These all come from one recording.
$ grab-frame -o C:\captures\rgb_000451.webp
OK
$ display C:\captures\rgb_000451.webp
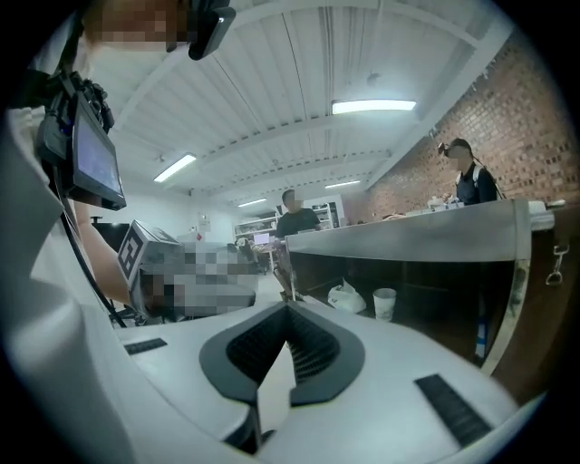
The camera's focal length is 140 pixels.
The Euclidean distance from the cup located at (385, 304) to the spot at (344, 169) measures 379 cm.
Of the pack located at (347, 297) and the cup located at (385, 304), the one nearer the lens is the cup.
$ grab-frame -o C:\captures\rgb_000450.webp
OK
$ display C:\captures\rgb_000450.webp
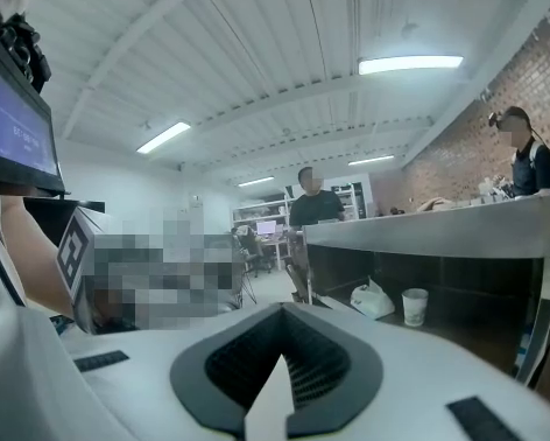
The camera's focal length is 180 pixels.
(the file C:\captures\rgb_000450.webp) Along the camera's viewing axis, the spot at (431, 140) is 236 cm out.
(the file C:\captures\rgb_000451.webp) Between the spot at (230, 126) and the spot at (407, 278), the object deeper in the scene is the spot at (230, 126).
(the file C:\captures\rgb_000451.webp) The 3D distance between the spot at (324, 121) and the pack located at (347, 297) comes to 232 cm.
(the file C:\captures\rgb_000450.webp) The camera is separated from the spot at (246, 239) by 400 cm.
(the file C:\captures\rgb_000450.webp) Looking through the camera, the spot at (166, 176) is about 354 cm away.
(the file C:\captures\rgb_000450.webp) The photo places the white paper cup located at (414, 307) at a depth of 35 cm.
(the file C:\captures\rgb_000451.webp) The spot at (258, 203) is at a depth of 452 cm.
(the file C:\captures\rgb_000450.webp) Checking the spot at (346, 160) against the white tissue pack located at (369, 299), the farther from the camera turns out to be the spot at (346, 160).
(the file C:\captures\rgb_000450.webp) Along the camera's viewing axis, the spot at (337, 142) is 325 cm out.
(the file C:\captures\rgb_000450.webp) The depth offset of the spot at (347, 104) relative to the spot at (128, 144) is -45 cm.
